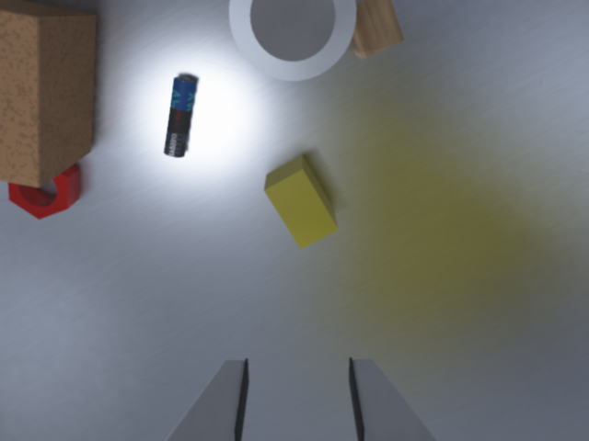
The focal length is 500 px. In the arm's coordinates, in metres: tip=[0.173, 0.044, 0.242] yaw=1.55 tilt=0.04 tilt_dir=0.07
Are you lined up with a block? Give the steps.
Block: pixel (300, 202)
Where the gripper would land: (295, 148)
Offset right in the picture: about 0.004 m
Offset up in the picture: about -0.027 m
Picture right, in the arm's axes = (cos(yaw), sin(yaw)) = (cos(1.55), sin(1.55)) = (0.021, 1.000)
Picture up, in the arm's axes = (-sin(yaw), cos(yaw)) = (-1.000, 0.021)
Move = offset right * picture right + offset up * picture up = 0.004 * (0.021, 1.000) + (-0.027) * (-1.000, 0.021) = (0.027, 0.003) m
Target = tip + move = (0.173, 0.044) + (0.027, 0.003) = (0.200, 0.047) m
Length of the move = sqrt(0.027^2 + 0.003^2) = 0.027 m
Lined up (within 0.02 m)? 0.027 >= 0.02, so no
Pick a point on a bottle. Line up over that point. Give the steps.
Bottle: pixel (293, 34)
Where the gripper would land: (295, 148)
Offset right in the picture: about -0.001 m
Offset up in the picture: about 0.078 m
Picture right, in the arm's axes = (cos(yaw), sin(yaw)) = (cos(1.55), sin(1.55)) = (0.021, 1.000)
Picture up, in the arm's axes = (-sin(yaw), cos(yaw)) = (-1.000, 0.021)
Move = offset right * picture right + offset up * picture up = -0.001 * (0.021, 1.000) + 0.078 * (-1.000, 0.021) = (-0.078, 0.001) m
Target = tip + move = (0.173, 0.044) + (-0.078, 0.001) = (0.095, 0.045) m
Length of the move = sqrt((-0.078)^2 + 0.001^2) = 0.078 m
Already lined up (within 0.02 m)? 0.078 >= 0.02, so no
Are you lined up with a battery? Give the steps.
Battery: pixel (179, 117)
Where the gripper would land: (295, 148)
Offset right in the picture: about -0.073 m
Offset up in the picture: about 0.024 m
Picture right, in the arm's axes = (cos(yaw), sin(yaw)) = (cos(1.55), sin(1.55)) = (0.021, 1.000)
Picture up, in the arm's axes = (-sin(yaw), cos(yaw)) = (-1.000, 0.021)
Move = offset right * picture right + offset up * picture up = -0.073 * (0.021, 1.000) + 0.024 * (-1.000, 0.021) = (-0.026, -0.072) m
Target = tip + move = (0.173, 0.044) + (-0.026, -0.072) = (0.147, -0.028) m
Length of the move = sqrt((-0.026)^2 + (-0.072)^2) = 0.077 m
Lined up (within 0.02 m)? 0.077 >= 0.02, so no
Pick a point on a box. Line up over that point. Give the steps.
Box: pixel (44, 90)
Where the gripper would land: (295, 148)
Offset right in the picture: about -0.128 m
Offset up in the picture: about 0.049 m
Picture right, in the arm's axes = (cos(yaw), sin(yaw)) = (cos(1.55), sin(1.55)) = (0.021, 1.000)
Picture up, in the arm's axes = (-sin(yaw), cos(yaw)) = (-1.000, 0.021)
Move = offset right * picture right + offset up * picture up = -0.128 * (0.021, 1.000) + 0.049 * (-1.000, 0.021) = (-0.052, -0.127) m
Target = tip + move = (0.173, 0.044) + (-0.052, -0.127) = (0.121, -0.083) m
Length of the move = sqrt((-0.052)^2 + (-0.127)^2) = 0.137 m
Already lined up (within 0.02 m)? 0.137 >= 0.02, so no
